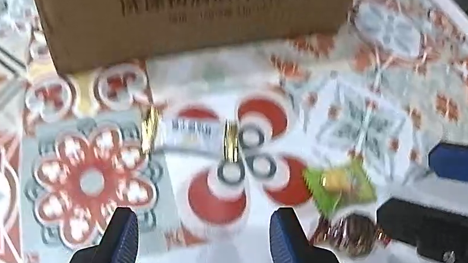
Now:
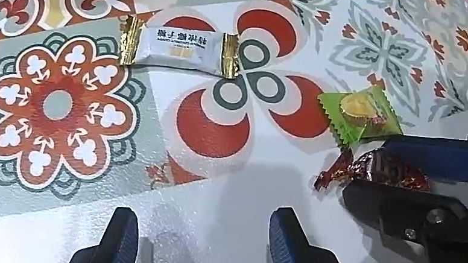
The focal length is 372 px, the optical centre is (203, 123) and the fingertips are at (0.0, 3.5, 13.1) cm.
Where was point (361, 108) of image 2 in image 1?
[337, 181]
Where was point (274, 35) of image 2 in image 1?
[268, 120]
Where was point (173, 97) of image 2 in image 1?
[185, 177]
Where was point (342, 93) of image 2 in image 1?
[323, 168]
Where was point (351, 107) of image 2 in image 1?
[329, 181]
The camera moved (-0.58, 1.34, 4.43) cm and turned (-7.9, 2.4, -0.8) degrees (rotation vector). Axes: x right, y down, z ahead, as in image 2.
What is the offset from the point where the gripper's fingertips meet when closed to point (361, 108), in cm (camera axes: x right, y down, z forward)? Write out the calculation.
In image 1: (337, 181)
Lens distortion: significant, but it mostly cancels in the depth
With the camera's turn undone = (337, 181) rotated by (7.9, -2.4, 0.8) degrees = (318, 131)
Shift in x = 318 - 361 = -43 px
Pixels from centre = 318 - 203 = 115 px
Depth = (focal length * move right - pixels from centre * move ahead) / shift = (372 * (-0.58) - 115 * 4.43) / (-43) = (-215.76 - 509.45) / (-43) = -725.21 / (-43) = 16.9 cm
Right of the camera ≈ 7.6 cm
Down from the camera ≈ -0.7 cm
Offset = (right, down, depth) - fingertips = (7.6, -0.7, 16.9) - (0.0, 3.5, 13.1) = (7.6, -4.2, 3.8) cm
Is that point where the fingertips would close? no
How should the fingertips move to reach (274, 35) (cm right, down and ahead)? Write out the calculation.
In image 1: (268, 120)
Lens distortion: too large to triangulate
Depth ≈ 19.9 cm
Right of the camera ≈ 3.9 cm
Down from the camera ≈ -4.9 cm
Offset = (right, down, depth) - fingertips = (3.9, -4.9, 19.9) - (0.0, 3.5, 13.1) = (3.9, -8.4, 6.8) cm
Is that point where the fingertips would close? no
